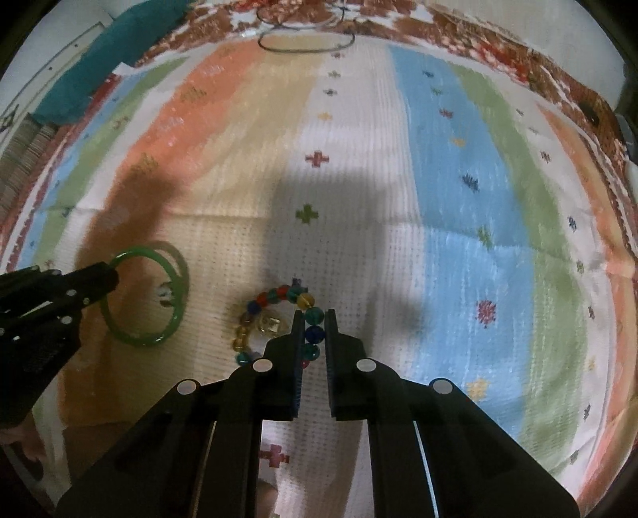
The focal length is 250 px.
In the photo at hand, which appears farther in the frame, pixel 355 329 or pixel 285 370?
pixel 355 329

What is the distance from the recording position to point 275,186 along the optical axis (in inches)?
7.30

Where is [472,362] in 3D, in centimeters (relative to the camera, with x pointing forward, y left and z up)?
(13.5, -10.7, -7.0)

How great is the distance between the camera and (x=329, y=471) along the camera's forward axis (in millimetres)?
113

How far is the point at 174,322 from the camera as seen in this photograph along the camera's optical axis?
148mm

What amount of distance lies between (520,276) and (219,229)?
248mm

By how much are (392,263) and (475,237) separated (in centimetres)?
7.7

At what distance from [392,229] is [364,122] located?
12.2cm

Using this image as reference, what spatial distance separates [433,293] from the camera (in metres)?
0.151

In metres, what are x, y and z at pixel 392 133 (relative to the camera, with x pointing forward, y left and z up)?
(0.206, -0.071, 0.122)

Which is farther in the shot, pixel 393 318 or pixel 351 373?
pixel 393 318

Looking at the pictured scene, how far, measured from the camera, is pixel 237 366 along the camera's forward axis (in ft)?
0.463

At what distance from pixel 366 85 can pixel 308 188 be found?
0.596 ft

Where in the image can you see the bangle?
[140,339]

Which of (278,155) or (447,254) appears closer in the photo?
(447,254)

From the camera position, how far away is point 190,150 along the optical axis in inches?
8.15

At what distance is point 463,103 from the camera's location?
0.238 metres

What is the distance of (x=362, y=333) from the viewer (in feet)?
0.477
